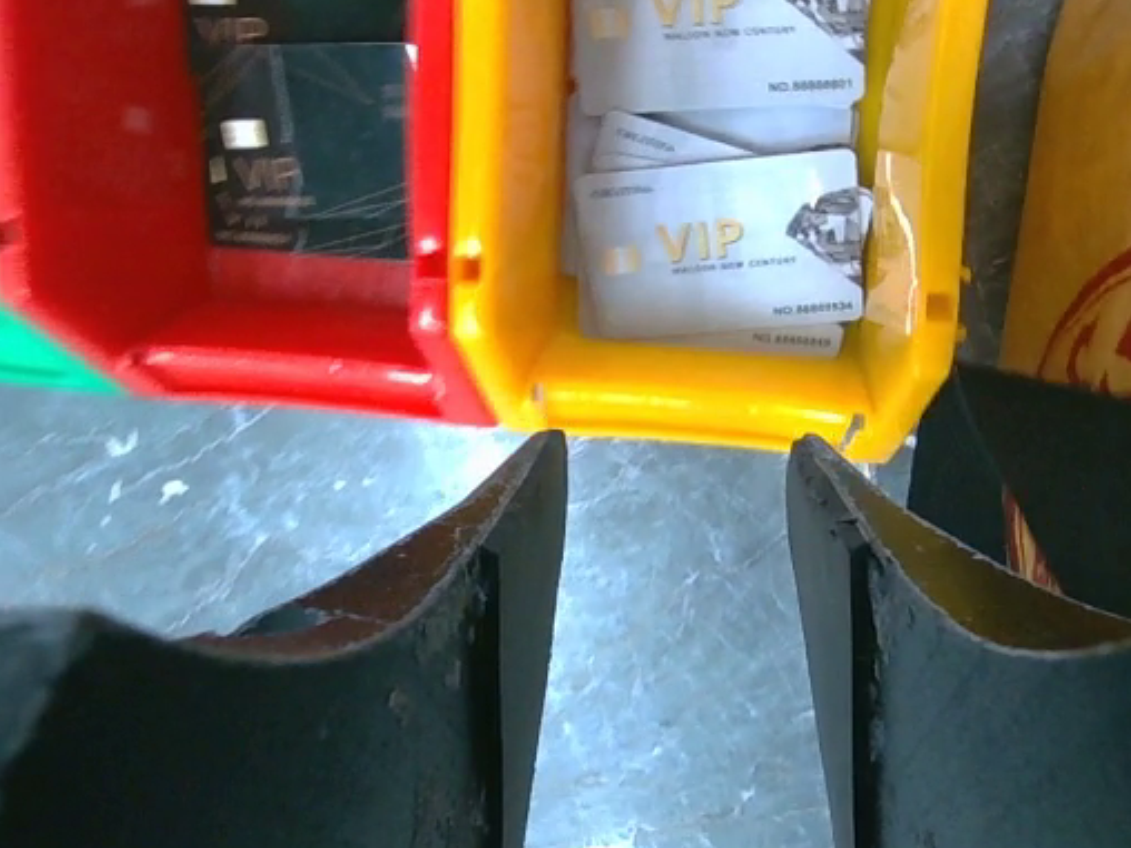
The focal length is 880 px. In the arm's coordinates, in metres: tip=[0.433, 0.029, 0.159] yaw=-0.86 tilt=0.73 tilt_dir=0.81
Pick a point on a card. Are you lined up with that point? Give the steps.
Card: at (702, 248)
Where the gripper would land if it went straight down: (710, 343)
Gap right in the picture ≈ -0.003 m
Gap up in the picture ≈ 0.029 m
Picture right, in the arm's axes = (cos(yaw), sin(yaw)) = (cos(-0.86), sin(-0.86)) = (0.652, -0.758)
Picture up, in the arm's axes = (-sin(yaw), cos(yaw)) = (0.758, 0.652)
Move = gap right × picture right + gap up × picture up = -0.003 × (0.652, -0.758) + 0.029 × (0.758, 0.652) = (0.020, 0.021) m
New position = tip + move = (0.433, 0.029) + (0.020, 0.021) = (0.453, 0.050) m
Length of the move = √(0.020² + 0.021²) = 0.029 m
Lined up (within 0.02 m)? 0.029 ≥ 0.02, so no
